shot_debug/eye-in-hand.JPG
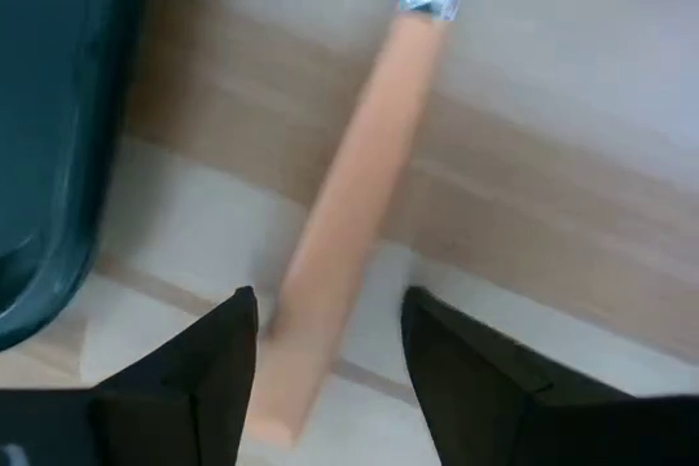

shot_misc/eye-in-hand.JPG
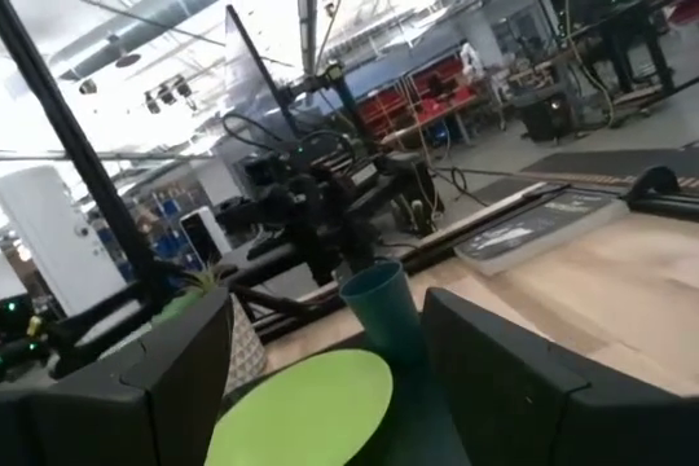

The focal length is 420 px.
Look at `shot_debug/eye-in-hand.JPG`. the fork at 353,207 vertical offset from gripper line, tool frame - 2.7 centimetres up
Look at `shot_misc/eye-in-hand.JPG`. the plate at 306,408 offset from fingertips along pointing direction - 29.1 centimetres
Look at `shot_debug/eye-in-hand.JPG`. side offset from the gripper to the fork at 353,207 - 0.5 centimetres right
